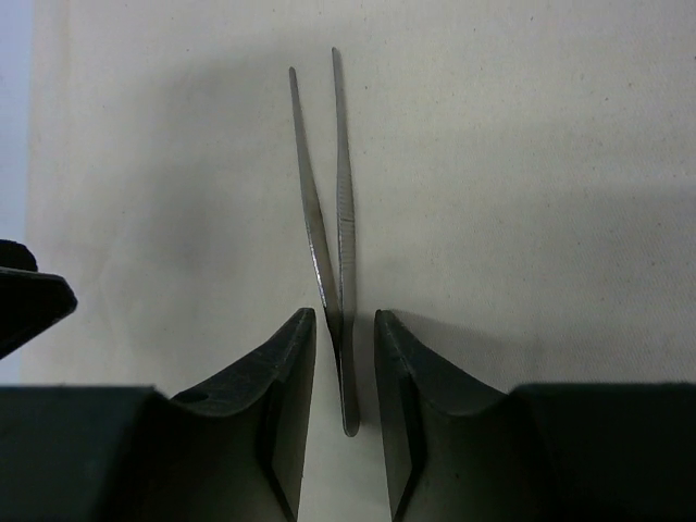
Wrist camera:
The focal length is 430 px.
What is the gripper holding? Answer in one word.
Nothing
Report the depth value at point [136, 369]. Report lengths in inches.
Approx. 8.5 inches.
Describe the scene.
A pair of metal tweezers lies on a pale, cloth-like surface with its tips pointing away from the camera. Two dark gripper fingers reach in from the bottom, on either side of the closed end. Another dark shape pokes in at the left edge, and the lighting is dim.
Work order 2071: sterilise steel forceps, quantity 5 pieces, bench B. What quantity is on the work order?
5 pieces
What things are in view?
Metal tweezers, a pale cloth-like surface, dark gripper fingers and a dark object at the left edge.
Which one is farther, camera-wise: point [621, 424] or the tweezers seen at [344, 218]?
The tweezers seen at [344, 218].
